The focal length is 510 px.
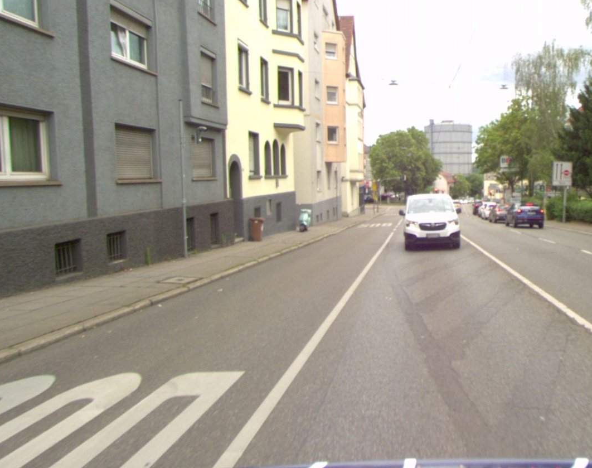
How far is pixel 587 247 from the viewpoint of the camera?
14980 millimetres

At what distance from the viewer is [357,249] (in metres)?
18.2

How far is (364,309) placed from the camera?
7937mm

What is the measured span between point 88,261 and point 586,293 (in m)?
9.40

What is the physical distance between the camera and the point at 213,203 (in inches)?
679

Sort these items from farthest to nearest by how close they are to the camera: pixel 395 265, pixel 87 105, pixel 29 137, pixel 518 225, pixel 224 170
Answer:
pixel 518 225, pixel 224 170, pixel 395 265, pixel 87 105, pixel 29 137

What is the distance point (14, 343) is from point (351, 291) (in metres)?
5.02

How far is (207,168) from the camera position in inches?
673

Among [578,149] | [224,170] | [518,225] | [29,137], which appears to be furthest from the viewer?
[578,149]

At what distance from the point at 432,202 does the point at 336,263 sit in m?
5.09

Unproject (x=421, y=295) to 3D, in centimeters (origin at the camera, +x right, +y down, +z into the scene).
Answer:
(219, 104, 842)

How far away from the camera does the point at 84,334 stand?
738 cm

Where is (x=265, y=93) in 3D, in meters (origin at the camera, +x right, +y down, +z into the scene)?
(-1.11, -6.23, 23.10)

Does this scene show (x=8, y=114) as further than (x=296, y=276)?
No

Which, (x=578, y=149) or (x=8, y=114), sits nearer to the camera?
(x=8, y=114)

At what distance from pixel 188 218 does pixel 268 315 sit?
798cm

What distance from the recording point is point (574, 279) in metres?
9.03

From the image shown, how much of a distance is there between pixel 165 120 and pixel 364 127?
43.3 m

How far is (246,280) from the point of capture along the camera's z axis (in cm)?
1206

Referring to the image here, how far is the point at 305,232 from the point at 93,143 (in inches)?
621

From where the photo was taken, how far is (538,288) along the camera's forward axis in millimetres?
8307

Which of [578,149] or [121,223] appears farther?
[578,149]

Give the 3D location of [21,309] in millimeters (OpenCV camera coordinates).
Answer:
(-4006, 1121, 9048)
